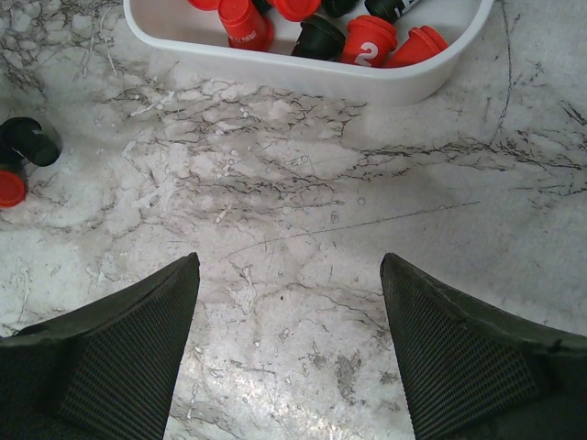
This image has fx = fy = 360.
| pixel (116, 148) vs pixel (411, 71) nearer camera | pixel (411, 71) |
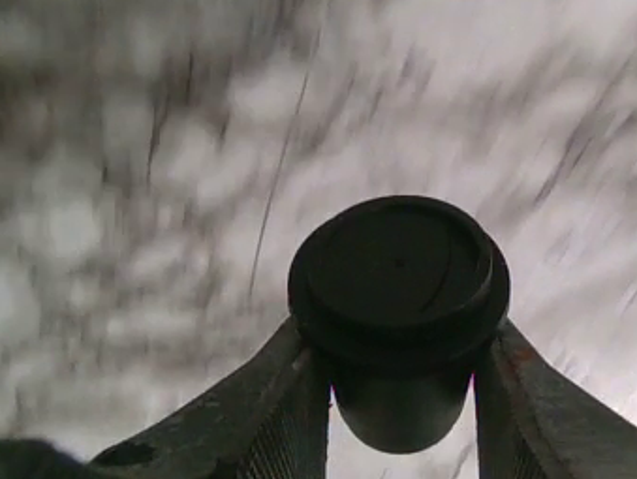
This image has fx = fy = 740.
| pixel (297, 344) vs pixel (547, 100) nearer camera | pixel (297, 344) |
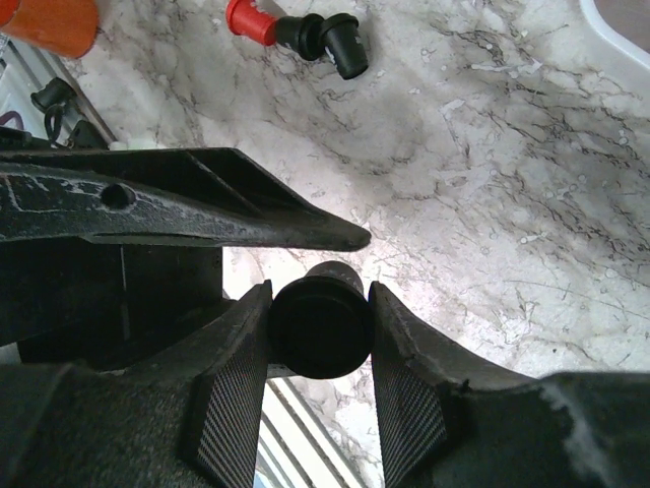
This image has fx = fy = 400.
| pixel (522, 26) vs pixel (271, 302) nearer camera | pixel (271, 302) |
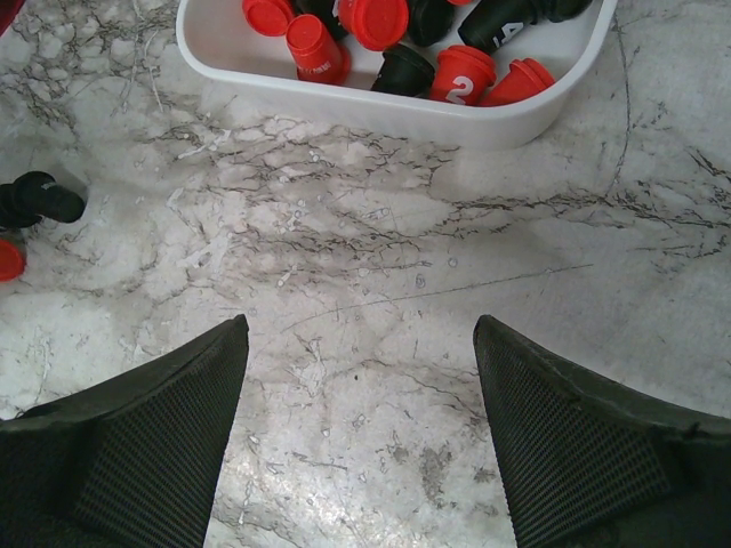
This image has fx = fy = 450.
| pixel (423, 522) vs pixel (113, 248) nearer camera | pixel (423, 522) |
